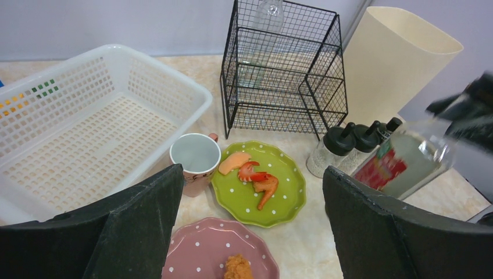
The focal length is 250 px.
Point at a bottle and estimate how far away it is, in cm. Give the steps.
Location: (336, 145)
Edges: (322, 139), (344, 158)
Apparent size = sqrt((344 - 322)^2 + (158 - 139)^2) = 29 px
Physical size: about 5.8 cm
Distance = focal length * physical size / apparent size = 250 * 5.8 / 29 = 50.0 cm
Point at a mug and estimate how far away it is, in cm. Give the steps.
Location: (194, 150)
Edges: (191, 133), (201, 192)
Apparent size = sqrt((201 - 191)^2 + (192 - 133)^2) = 60 px
Physical size: about 10.5 cm
Distance = focal length * physical size / apparent size = 250 * 10.5 / 60 = 43.8 cm
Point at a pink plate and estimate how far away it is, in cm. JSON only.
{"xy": [214, 238], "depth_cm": 41.6}
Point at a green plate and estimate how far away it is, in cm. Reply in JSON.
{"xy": [236, 197], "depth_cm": 47.7}
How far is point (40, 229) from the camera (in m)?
0.05
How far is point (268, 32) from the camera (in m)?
0.54
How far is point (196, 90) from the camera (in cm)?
50.3
